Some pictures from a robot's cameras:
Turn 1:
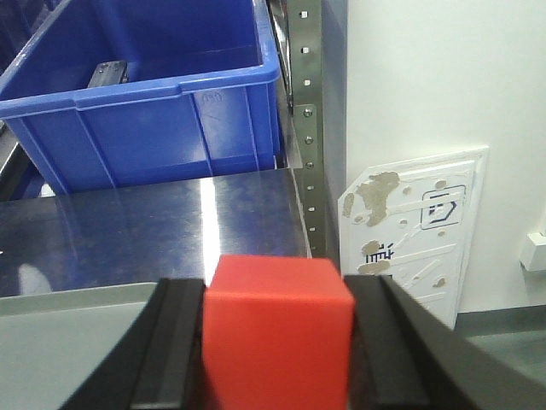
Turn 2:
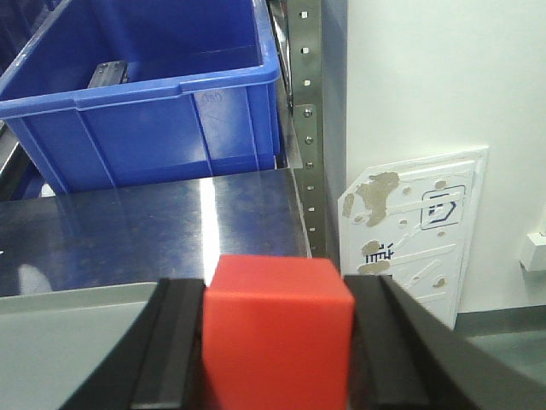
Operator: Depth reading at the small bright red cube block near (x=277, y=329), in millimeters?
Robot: 89
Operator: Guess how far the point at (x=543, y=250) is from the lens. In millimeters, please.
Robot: 1009
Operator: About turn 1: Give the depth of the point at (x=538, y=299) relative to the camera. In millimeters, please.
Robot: 1181
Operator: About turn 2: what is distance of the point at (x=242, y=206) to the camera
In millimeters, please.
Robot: 501
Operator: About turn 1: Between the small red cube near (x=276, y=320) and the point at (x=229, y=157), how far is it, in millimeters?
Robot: 485
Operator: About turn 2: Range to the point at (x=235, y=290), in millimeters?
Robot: 88
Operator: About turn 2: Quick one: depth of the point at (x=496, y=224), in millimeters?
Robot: 990
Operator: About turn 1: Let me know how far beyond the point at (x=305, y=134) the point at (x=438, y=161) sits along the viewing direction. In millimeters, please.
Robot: 156
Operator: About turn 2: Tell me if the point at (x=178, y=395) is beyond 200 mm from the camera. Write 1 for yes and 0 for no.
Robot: 0
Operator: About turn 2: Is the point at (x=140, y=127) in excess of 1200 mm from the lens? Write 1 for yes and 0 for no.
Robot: 0
